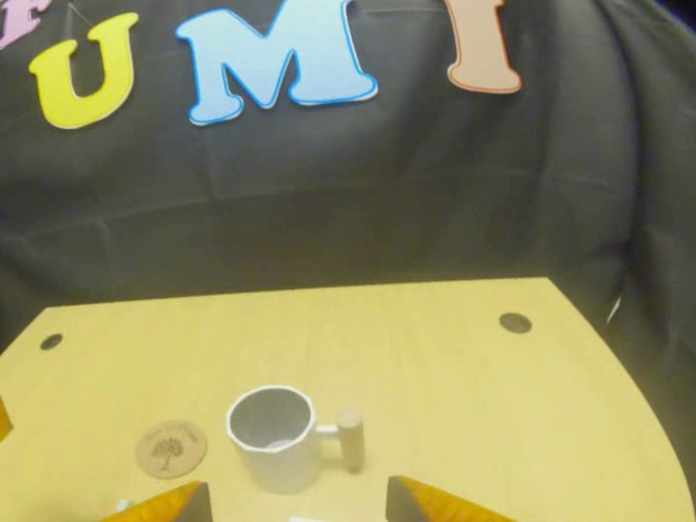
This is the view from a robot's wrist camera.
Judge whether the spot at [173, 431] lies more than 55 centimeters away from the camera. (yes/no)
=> no
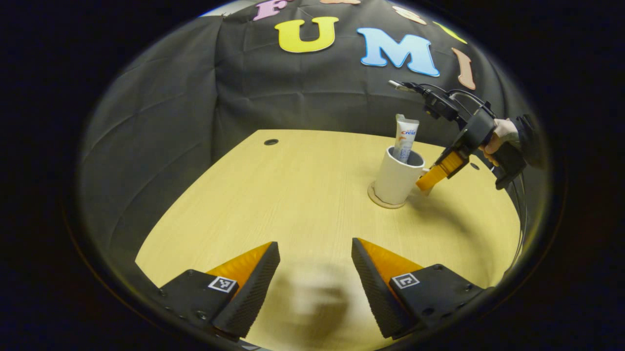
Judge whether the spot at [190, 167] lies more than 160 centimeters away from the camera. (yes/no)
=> no
